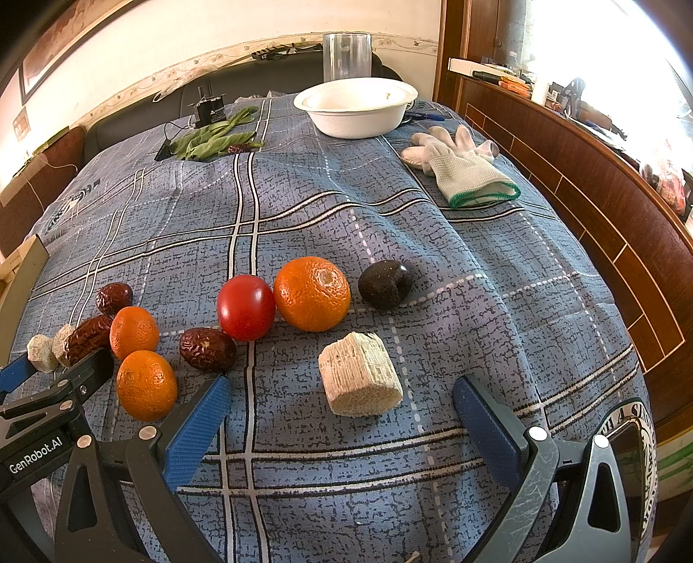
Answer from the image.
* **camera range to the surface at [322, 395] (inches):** 4.3
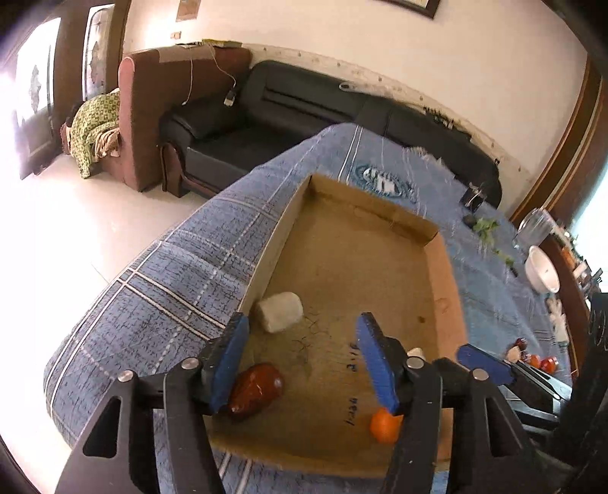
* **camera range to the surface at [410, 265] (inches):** 11.0
